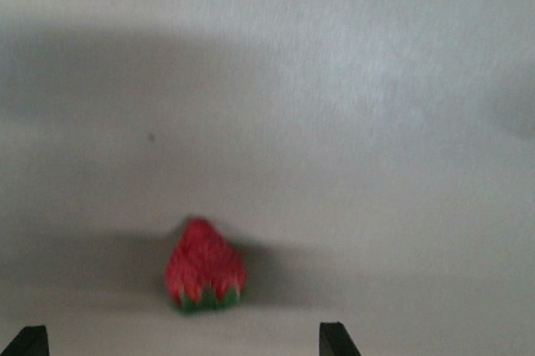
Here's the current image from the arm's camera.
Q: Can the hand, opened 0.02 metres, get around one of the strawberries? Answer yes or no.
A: no
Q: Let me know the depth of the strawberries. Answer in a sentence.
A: Along the camera's viewing axis, the strawberries are 0.181 metres out.
